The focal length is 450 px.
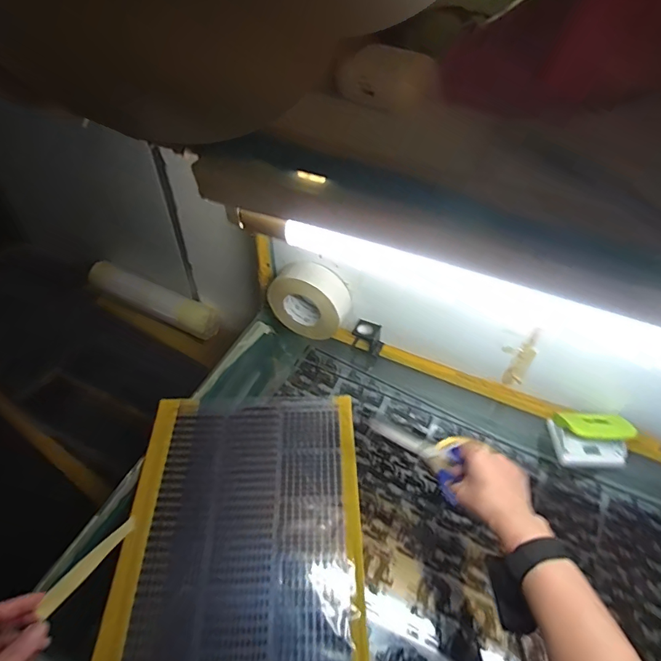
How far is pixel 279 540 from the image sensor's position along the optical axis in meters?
0.632

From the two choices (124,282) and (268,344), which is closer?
(268,344)

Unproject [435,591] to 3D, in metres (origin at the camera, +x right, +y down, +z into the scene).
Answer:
(0.138, 0.343, 0.597)

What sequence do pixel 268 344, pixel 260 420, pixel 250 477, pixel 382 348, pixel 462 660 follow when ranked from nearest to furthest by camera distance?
pixel 462 660
pixel 250 477
pixel 260 420
pixel 382 348
pixel 268 344

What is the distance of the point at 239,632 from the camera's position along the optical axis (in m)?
0.566

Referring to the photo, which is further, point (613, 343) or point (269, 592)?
point (613, 343)

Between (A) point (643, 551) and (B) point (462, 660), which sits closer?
(B) point (462, 660)

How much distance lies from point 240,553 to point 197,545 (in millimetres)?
63

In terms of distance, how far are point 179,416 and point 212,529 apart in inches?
8.03

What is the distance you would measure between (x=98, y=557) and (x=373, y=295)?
595 millimetres

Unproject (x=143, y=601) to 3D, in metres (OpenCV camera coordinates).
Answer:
(-0.241, 0.348, 0.582)

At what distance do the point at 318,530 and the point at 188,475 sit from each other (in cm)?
21.8

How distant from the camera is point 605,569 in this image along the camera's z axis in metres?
0.620

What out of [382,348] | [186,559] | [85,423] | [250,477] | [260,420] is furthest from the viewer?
[85,423]

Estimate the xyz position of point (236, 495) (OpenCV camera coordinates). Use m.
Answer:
(-0.140, 0.246, 0.674)

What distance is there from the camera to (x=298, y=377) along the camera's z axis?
32.18 inches

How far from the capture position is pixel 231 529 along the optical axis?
642 millimetres

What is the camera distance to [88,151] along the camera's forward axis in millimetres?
1155

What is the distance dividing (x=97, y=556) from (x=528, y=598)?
0.428 meters

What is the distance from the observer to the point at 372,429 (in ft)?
2.477

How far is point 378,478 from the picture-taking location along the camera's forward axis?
27.45 inches

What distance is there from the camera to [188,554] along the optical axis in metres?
0.621

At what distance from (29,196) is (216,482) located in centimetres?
93.4
